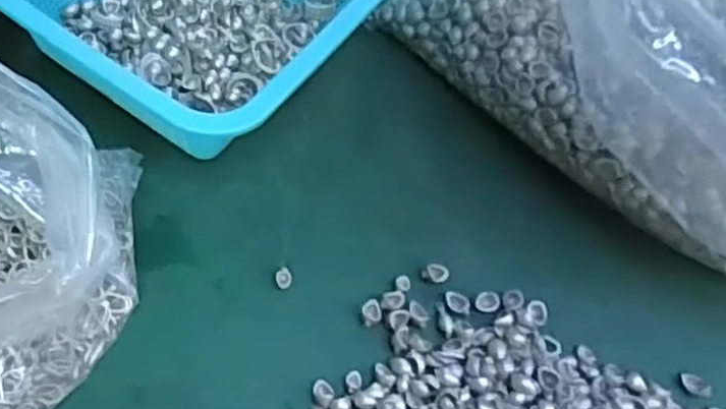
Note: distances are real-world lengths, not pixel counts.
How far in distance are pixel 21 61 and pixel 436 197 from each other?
0.260 metres

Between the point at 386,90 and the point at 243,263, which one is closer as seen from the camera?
the point at 243,263

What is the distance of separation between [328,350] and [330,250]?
0.057m

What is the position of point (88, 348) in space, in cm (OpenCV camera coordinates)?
(-13.4, 7.1, 33.5)

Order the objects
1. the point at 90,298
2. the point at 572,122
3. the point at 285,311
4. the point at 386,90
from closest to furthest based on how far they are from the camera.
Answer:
the point at 90,298 < the point at 285,311 < the point at 572,122 < the point at 386,90

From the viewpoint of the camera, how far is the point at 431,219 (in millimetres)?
442

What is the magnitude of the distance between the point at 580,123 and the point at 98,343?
280 millimetres

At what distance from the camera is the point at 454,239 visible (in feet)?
1.451

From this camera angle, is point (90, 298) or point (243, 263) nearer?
point (90, 298)

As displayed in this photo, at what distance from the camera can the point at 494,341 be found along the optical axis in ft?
1.312

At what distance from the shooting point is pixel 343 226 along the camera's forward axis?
41.8cm

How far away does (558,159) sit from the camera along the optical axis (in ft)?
1.465

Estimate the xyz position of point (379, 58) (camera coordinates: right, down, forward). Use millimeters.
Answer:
(7, -95, 486)

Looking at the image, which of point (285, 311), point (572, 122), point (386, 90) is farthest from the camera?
point (386, 90)

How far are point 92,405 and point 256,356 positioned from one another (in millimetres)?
85

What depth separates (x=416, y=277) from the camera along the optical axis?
413 mm

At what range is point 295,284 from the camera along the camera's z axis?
0.392 meters

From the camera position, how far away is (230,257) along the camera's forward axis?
1.272ft

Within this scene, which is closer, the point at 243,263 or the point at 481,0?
the point at 243,263

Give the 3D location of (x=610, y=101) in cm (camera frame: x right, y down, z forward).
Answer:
(12.3, -5.5, 42.4)

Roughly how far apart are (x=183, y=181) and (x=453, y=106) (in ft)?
0.591

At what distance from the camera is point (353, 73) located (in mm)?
472

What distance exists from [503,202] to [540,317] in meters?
0.076
